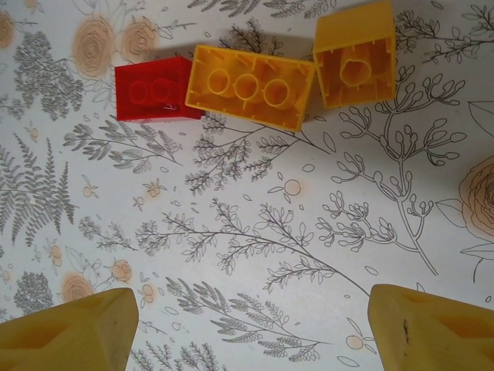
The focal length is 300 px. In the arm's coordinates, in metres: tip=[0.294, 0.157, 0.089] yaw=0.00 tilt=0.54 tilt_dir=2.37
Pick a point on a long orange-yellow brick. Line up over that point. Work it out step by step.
Long orange-yellow brick: pixel (251, 85)
Where the gripper would land: (308, 240)
Offset right in the picture ~ -0.024 m
Offset up in the picture ~ 0.081 m
Picture right, in the arm's axes = (cos(yaw), sin(yaw)) = (cos(0.00), sin(0.00)) = (1.000, 0.000)
Picture up, in the arm's axes = (-sin(yaw), cos(yaw)) = (0.000, 1.000)
Move = offset right * picture right + offset up * picture up = -0.024 * (1.000, 0.000) + 0.081 * (0.000, 1.000) = (-0.024, 0.081) m
Goal = tip + move = (0.294, 0.157) + (-0.024, 0.081) = (0.270, 0.238) m
Distance to move = sqrt((-0.024)**2 + 0.081**2) = 0.084 m
Lined up before the move (within 0.02 m)? 0.084 >= 0.02, so no
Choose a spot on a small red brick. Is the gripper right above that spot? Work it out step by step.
Small red brick: pixel (154, 89)
Where the gripper would land: (308, 240)
Offset right in the picture ~ -0.081 m
Offset up in the picture ~ 0.085 m
Picture right, in the arm's axes = (cos(yaw), sin(yaw)) = (cos(0.00), sin(0.00)) = (1.000, 0.000)
Picture up, in the arm's axes = (-sin(yaw), cos(yaw)) = (0.000, 1.000)
Move = offset right * picture right + offset up * picture up = -0.081 * (1.000, 0.000) + 0.085 * (0.000, 1.000) = (-0.081, 0.085) m
Goal = tip + move = (0.294, 0.157) + (-0.081, 0.085) = (0.213, 0.242) m
Distance to move = sqrt((-0.081)**2 + 0.085**2) = 0.117 m
Lined up (within 0.02 m)? 0.117 >= 0.02, so no
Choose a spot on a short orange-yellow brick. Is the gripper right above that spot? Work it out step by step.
Short orange-yellow brick: pixel (355, 54)
Where the gripper would land: (308, 240)
Offset right in the picture ~ 0.026 m
Offset up in the picture ~ 0.088 m
Picture right, in the arm's axes = (cos(yaw), sin(yaw)) = (cos(0.00), sin(0.00)) = (1.000, 0.000)
Picture up, in the arm's axes = (-sin(yaw), cos(yaw)) = (0.000, 1.000)
Move = offset right * picture right + offset up * picture up = 0.026 * (1.000, 0.000) + 0.088 * (0.000, 1.000) = (0.026, 0.088) m
Goal = tip + move = (0.294, 0.157) + (0.026, 0.088) = (0.320, 0.245) m
Distance to move = sqrt(0.026**2 + 0.088**2) = 0.092 m
Lined up (within 0.02 m)? 0.092 >= 0.02, so no
